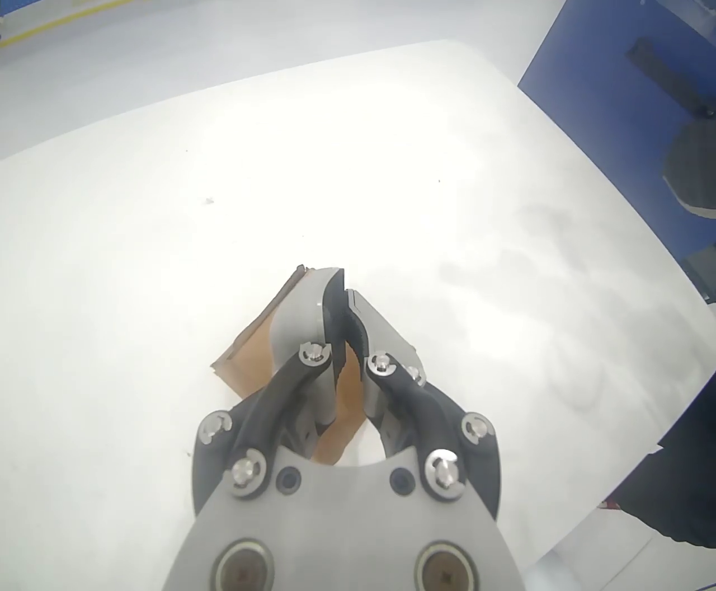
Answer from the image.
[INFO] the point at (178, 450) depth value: 20 cm
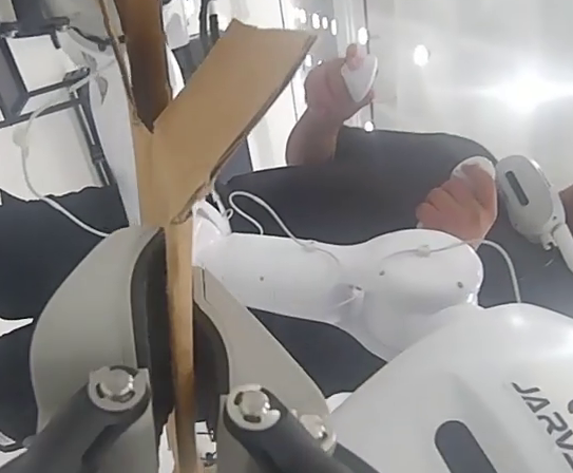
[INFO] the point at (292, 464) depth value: 8 cm
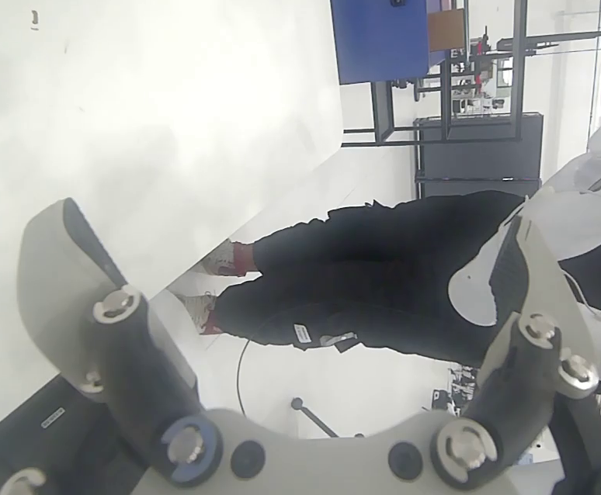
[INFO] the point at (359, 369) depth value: 291 cm
